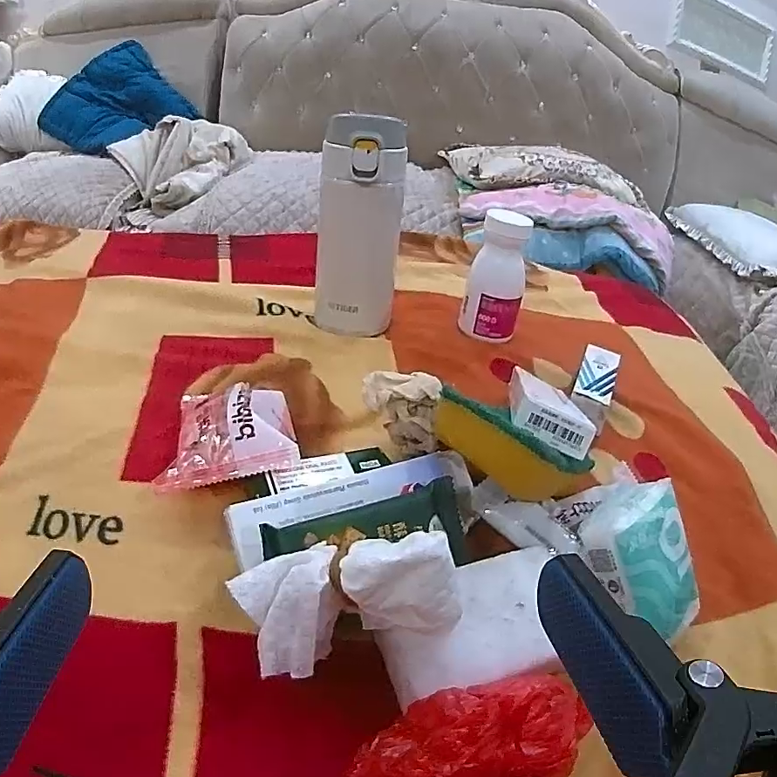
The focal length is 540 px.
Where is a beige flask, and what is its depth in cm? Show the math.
Position in the image: (357, 228)
Edge pixels: (319, 222), (400, 228)
Span in pixels = sqrt((400 - 319)**2 + (228 - 222)**2) = 81 px
Real span ~ 6.0 cm
Distance from the camera = focal length * real span / span in pixels = 540 * 6.0 / 81 = 40.0 cm
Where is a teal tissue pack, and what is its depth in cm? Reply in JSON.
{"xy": [645, 555], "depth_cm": 20.0}
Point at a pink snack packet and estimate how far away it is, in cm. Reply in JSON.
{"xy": [235, 437], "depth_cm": 26.4}
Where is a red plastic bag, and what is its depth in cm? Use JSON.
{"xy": [466, 746], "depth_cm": 14.0}
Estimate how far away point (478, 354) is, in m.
0.415
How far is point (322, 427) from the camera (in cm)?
33.4
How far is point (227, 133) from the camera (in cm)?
121.5
